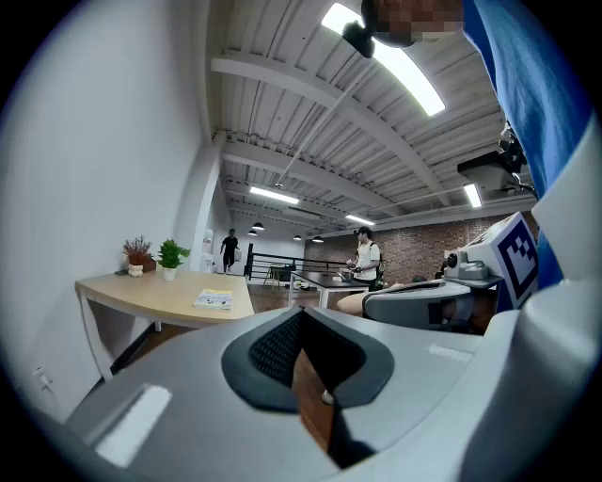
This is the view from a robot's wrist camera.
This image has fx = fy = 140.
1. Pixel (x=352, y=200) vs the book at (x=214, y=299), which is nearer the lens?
the book at (x=214, y=299)
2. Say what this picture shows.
A wide-angle view past a grey gripper shows a bright indoor room with tables, potted plants and several people.
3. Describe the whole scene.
A fisheye camera looks over a grey device with dark gripper fingers into a large room with a white beamed ceiling and bright strip lights. On the left, a light wooden table against a white wall holds potted plants and a book or magazine. Two people stand further back, someone in blue is close by at the upper right, and a white box with a black-and-white square marker is on the right.
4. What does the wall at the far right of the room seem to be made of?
Reddish-brown brick
